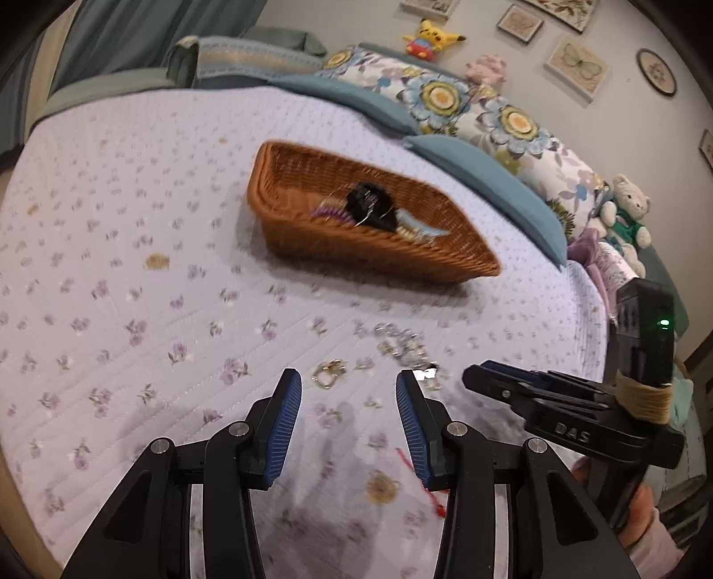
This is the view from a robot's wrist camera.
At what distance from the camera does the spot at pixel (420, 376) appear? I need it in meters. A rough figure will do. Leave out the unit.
0.22
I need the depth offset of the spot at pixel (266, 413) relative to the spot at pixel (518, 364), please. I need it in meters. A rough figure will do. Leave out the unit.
-0.19
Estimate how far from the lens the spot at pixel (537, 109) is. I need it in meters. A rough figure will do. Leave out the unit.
0.80
